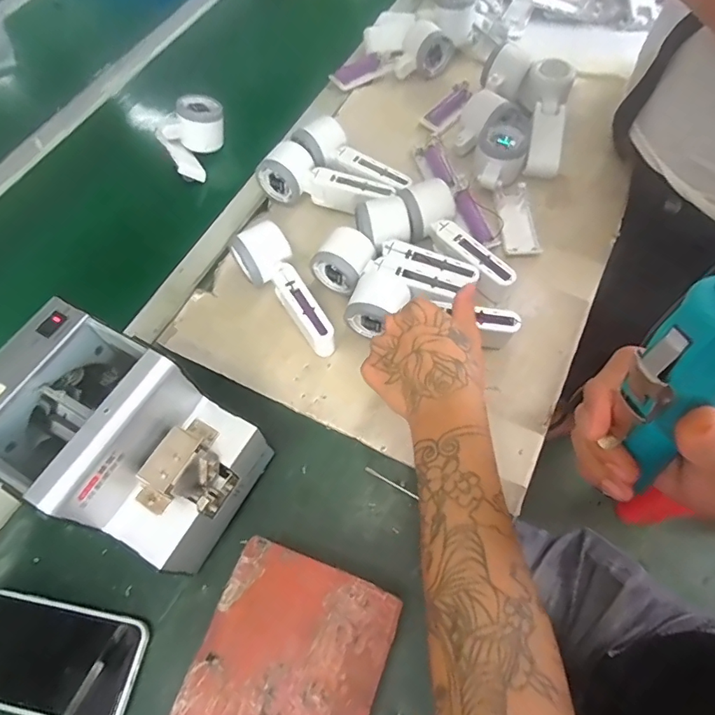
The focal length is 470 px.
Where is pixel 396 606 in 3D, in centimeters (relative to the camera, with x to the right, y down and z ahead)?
(2.9, 18.6, 35.0)

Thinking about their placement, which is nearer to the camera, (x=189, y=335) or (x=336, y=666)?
(x=336, y=666)

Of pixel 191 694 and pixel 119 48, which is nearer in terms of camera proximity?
pixel 191 694

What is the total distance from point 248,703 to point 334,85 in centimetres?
74.6

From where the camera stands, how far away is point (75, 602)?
0.389 metres

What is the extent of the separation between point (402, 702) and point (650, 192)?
579mm

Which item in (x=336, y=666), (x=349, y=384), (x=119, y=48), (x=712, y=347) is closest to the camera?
(x=712, y=347)

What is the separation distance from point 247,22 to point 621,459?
6.838 ft

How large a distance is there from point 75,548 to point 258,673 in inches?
8.04

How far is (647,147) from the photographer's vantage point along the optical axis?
0.520 meters

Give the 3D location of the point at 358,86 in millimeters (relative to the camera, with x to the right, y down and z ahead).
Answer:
(1, -400, 692)

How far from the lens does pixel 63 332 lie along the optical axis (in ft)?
1.162

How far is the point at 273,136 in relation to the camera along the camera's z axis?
2.090 meters

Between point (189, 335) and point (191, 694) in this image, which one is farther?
point (189, 335)

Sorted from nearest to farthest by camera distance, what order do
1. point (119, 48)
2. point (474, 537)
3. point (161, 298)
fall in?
point (474, 537) < point (161, 298) < point (119, 48)

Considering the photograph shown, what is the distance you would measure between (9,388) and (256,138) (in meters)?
2.000

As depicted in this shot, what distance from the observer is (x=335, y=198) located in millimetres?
561

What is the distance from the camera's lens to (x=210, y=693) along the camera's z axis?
0.328 m

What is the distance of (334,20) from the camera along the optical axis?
5.845 ft

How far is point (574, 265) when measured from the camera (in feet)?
1.746

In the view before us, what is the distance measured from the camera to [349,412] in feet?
1.520

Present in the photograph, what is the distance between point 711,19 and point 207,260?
0.521 metres

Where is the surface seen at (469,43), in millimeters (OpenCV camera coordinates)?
(171, -477, 713)
